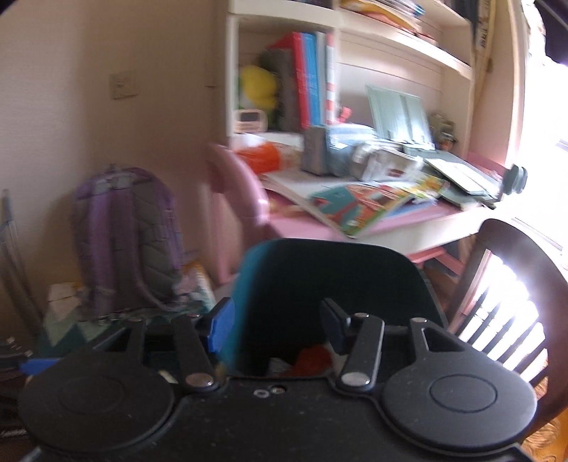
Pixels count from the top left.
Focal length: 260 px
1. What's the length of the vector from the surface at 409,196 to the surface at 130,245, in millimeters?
691 millimetres
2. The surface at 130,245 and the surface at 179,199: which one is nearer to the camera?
The surface at 130,245
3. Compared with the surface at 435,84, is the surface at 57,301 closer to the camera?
Yes
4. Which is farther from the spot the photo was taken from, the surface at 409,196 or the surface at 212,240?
The surface at 212,240
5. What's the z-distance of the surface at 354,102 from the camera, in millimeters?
856 millimetres
